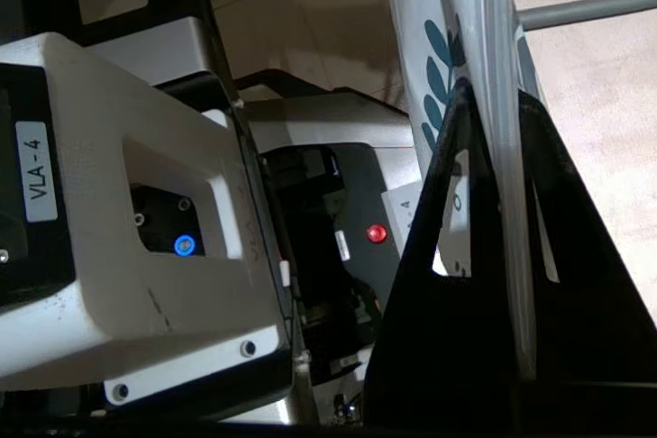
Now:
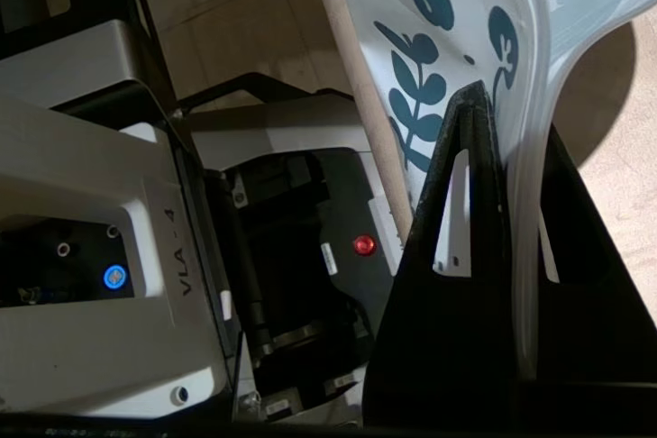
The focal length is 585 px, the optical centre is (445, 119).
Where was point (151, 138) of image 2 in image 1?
[224, 123]
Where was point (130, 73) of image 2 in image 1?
[203, 65]
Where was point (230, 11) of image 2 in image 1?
[242, 8]
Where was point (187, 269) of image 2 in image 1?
[254, 239]
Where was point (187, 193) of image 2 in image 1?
[250, 174]
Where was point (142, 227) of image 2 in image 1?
[223, 200]
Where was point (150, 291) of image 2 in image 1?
[231, 254]
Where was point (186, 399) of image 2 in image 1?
[253, 352]
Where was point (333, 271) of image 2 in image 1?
[346, 257]
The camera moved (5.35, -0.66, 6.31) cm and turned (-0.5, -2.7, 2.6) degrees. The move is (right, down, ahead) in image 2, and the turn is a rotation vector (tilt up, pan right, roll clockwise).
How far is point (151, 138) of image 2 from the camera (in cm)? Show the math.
In image 1: (224, 123)
Lens distortion: small
Without the rotation = (224, 123) rotated by (0.5, 2.7, -2.6) degrees = (255, 127)
Parallax in x = 255 - 151 = 104 px
Pixels from centre = 255 - 445 = -190 px
Depth = (focal length * move right - pixels from centre * move ahead) / parallax = (585 * 5.35 - (-190) * 6.31) / 104 = (3129.75 - (-1198.9)) / 104 = 4328.65 / 104 = 41.6 cm
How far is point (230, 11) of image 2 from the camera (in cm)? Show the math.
In image 1: (242, 8)
Lens distortion: small
Without the rotation = (242, 8) rotated by (0.5, 2.7, -2.6) degrees = (267, 13)
Parallax in x = 267 - 230 = 37 px
Pixels from centre = 267 - 445 = -178 px
Depth = (focal length * move right - pixels from centre * move ahead) / parallax = (585 * 5.35 - (-178) * 6.31) / 37 = (3129.75 - (-1123.18)) / 37 = 4252.93 / 37 = 114.9 cm
